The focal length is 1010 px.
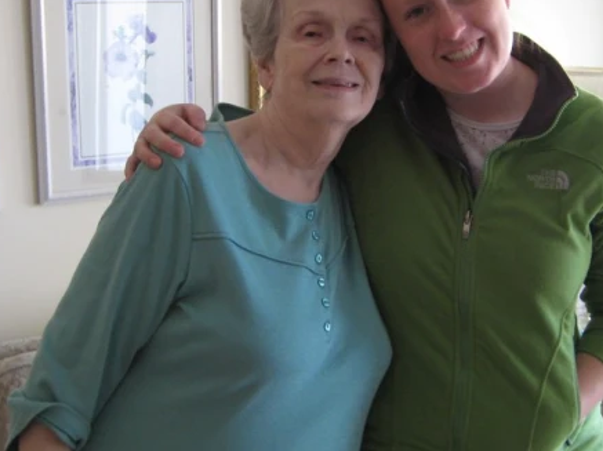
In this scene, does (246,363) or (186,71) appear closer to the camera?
(246,363)

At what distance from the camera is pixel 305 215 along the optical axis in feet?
4.29

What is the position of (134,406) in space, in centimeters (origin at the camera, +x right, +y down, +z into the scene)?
(-20, 21, 123)

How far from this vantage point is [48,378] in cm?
118

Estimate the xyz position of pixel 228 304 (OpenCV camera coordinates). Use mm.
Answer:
(-85, 92, 1204)

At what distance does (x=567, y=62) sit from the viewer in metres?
3.30

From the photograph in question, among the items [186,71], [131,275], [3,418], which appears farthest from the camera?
[186,71]

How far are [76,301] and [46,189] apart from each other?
3.88 ft

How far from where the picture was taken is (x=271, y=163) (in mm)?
1320

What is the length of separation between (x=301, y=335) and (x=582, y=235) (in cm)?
42

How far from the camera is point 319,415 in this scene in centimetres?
127

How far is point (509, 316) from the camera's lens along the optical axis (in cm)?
132

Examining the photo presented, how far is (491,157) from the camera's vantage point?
1.34m

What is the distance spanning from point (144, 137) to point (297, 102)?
0.64ft

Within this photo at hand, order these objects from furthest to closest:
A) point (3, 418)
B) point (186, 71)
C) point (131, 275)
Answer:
point (186, 71) → point (3, 418) → point (131, 275)

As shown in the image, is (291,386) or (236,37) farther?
(236,37)

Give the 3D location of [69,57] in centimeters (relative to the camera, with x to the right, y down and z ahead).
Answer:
(-51, -38, 229)

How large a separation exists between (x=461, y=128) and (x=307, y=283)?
33cm

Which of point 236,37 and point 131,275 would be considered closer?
point 131,275

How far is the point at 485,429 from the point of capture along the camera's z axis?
1.33 m

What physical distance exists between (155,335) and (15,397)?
168 millimetres

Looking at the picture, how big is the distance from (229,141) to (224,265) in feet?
0.60

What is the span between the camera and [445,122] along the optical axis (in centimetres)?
138
